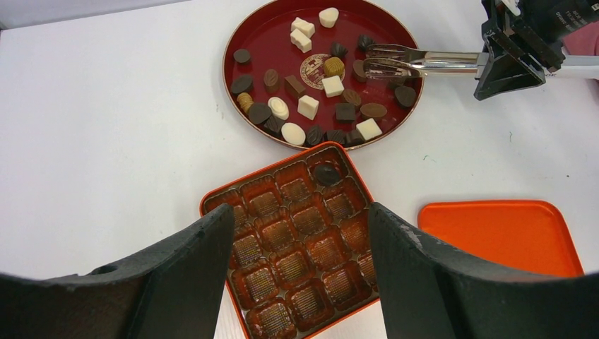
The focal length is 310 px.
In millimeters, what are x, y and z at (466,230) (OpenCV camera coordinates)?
(206, 76, 385)

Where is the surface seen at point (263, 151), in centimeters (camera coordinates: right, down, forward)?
(-5.8, -2.7, 42.7)

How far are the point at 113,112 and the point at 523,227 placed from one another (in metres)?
0.589

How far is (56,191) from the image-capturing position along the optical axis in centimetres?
40.1

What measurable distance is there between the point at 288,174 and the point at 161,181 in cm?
17.8

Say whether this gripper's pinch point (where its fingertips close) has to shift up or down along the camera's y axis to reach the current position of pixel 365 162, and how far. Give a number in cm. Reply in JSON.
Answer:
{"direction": "up", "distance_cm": 2.9}

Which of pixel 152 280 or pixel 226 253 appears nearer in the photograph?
pixel 152 280

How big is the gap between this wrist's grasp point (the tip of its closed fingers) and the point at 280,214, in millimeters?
208

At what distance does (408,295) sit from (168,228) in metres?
0.357

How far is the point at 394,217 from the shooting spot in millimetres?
118

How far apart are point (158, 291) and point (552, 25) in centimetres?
39.6

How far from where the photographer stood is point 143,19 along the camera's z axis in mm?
521

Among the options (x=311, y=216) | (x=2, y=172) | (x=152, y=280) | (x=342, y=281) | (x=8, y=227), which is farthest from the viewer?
(x=2, y=172)

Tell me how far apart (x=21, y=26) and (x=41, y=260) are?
423mm

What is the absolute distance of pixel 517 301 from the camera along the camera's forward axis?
47mm

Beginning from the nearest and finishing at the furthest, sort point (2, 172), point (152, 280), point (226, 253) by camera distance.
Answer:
1. point (152, 280)
2. point (226, 253)
3. point (2, 172)

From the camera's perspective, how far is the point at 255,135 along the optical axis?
0.437 metres

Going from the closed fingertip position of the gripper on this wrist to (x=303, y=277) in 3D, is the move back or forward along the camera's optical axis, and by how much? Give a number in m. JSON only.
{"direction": "forward", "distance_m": 0.180}

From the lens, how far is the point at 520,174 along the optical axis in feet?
1.374

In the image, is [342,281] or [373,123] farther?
[373,123]

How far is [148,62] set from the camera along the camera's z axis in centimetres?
48.5

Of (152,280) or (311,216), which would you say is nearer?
(152,280)

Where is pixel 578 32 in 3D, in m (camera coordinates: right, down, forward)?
(0.437, -0.220, 0.482)

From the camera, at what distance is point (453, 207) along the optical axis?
1.299 feet

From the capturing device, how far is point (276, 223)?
1.145 ft

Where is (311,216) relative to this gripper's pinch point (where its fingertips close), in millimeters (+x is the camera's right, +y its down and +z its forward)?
(11, 35, 206)

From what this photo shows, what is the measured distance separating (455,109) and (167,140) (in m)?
0.425
